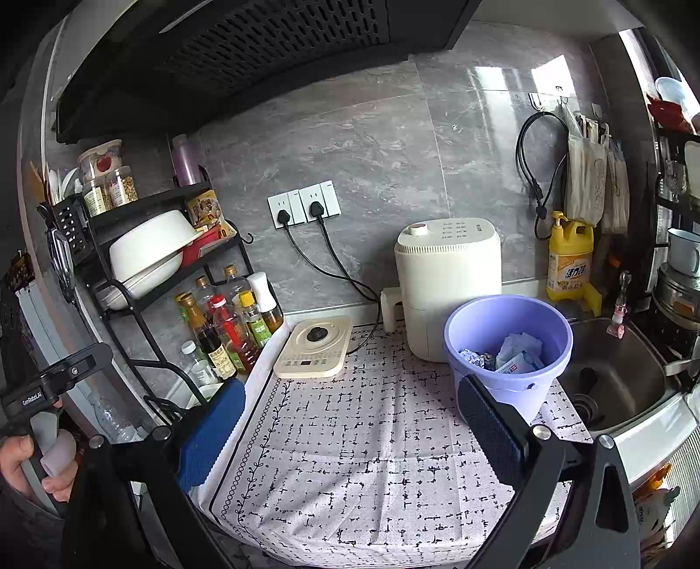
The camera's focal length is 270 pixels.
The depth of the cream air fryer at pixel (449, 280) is 435 millimetres.
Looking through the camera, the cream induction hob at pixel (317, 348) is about 651 millimetres away.
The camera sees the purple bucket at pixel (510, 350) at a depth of 389 millimetres.
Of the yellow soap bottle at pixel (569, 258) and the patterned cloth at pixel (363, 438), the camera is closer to the patterned cloth.
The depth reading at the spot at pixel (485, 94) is 434 millimetres.
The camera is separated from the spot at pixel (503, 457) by 65 millimetres.
